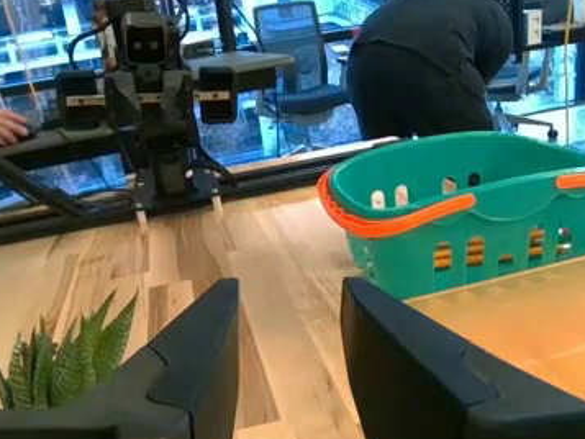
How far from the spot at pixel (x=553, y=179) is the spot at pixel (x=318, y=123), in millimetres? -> around 3243 mm
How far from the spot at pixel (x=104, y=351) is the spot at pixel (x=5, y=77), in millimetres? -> around 3890 mm
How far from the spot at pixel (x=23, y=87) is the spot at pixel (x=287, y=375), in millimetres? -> around 3796 mm
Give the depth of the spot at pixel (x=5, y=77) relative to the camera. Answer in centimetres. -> around 348.7 cm
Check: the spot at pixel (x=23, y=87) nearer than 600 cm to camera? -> yes
